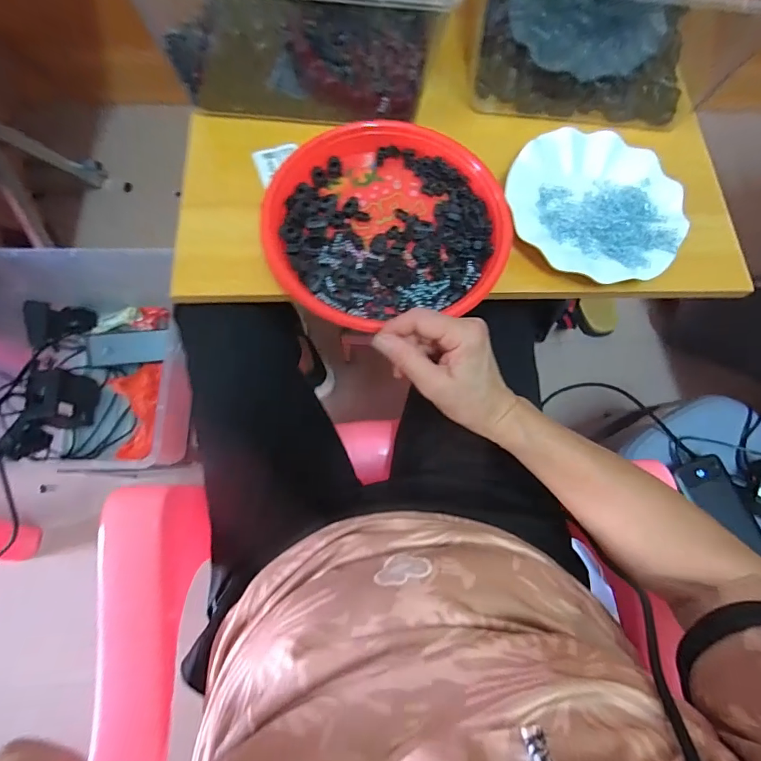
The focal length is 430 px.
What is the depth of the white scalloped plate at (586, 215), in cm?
46.0
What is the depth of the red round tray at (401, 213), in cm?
44.0
